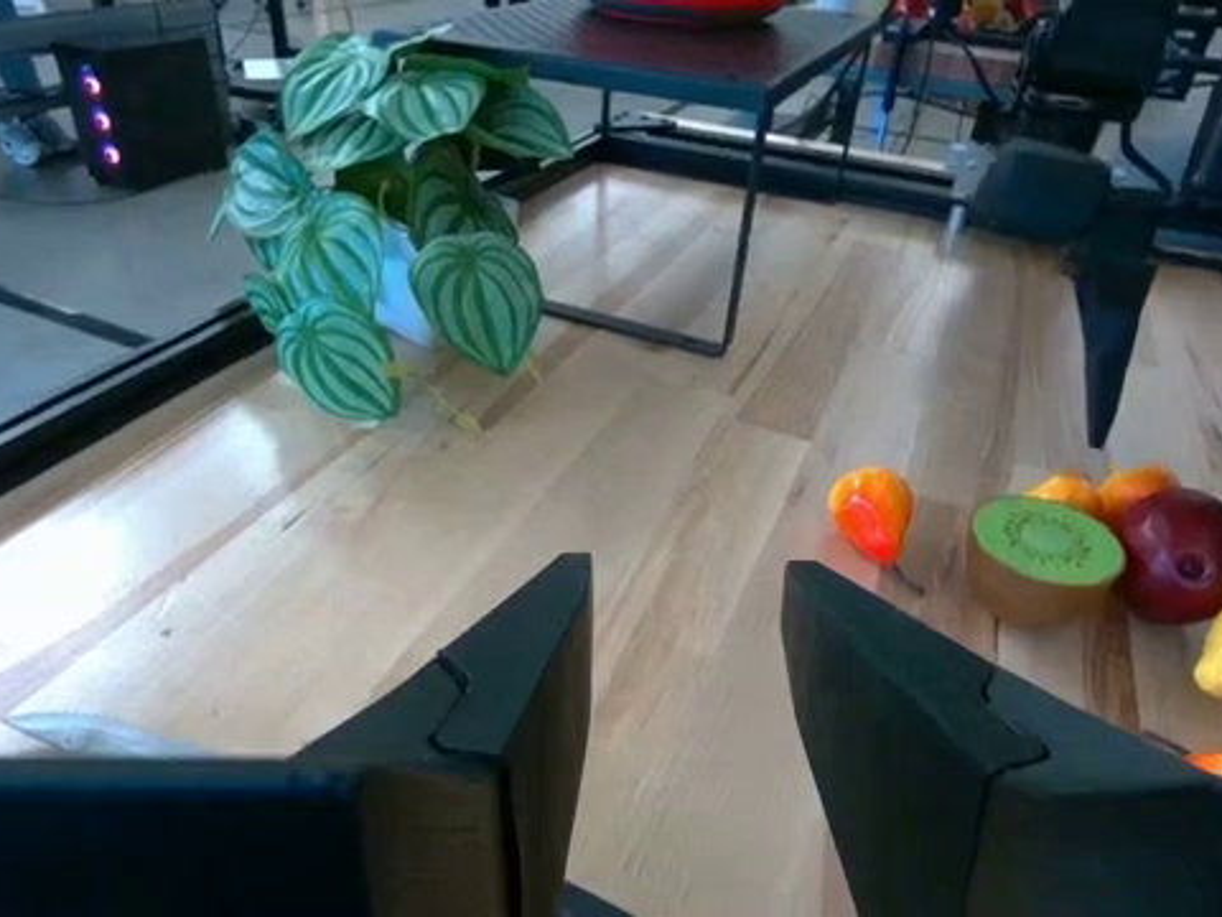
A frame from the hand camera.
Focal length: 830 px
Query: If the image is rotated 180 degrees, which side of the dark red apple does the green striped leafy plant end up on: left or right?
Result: right
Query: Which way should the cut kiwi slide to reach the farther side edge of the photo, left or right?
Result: left
